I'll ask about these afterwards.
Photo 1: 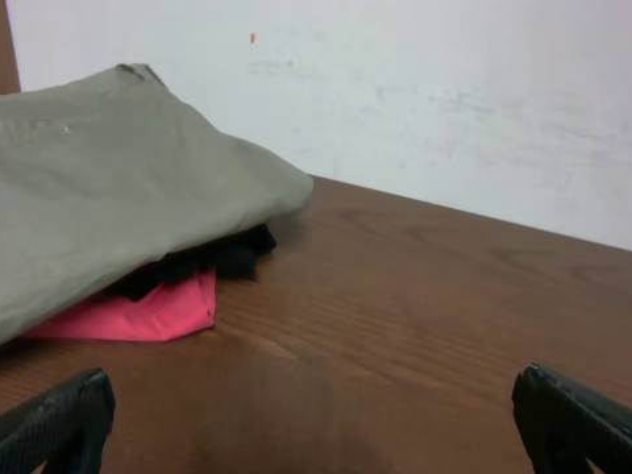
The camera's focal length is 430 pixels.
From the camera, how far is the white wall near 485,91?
Approx. 0.531 m
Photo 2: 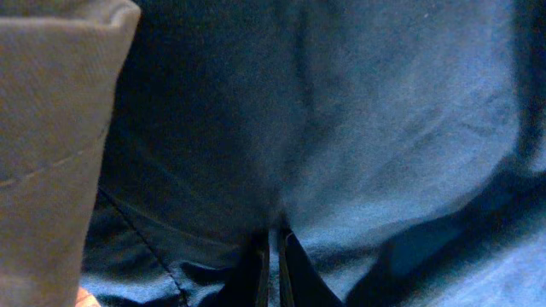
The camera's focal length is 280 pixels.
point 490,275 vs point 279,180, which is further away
Point 490,275
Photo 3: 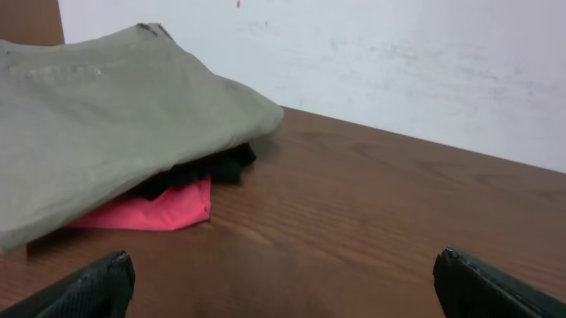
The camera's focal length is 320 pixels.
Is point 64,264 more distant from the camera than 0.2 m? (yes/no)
Yes
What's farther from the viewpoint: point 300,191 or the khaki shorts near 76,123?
Point 300,191
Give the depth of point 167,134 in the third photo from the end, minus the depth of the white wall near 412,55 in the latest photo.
-0.166 m
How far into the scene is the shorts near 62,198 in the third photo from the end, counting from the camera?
Approx. 0.286 m
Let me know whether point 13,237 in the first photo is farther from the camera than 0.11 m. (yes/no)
Yes
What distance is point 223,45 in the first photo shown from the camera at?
Approx. 0.566 m
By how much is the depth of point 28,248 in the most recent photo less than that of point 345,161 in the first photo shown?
0.332 m
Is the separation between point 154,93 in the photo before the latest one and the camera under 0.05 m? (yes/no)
No
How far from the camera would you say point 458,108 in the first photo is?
Approx. 0.545 m
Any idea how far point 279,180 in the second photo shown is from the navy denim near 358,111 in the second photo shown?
Approx. 0.033 m
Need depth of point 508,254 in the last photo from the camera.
Approx. 0.373 m
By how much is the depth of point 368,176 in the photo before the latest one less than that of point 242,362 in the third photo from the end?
0.220 m
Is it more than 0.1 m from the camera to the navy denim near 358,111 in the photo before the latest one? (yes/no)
No
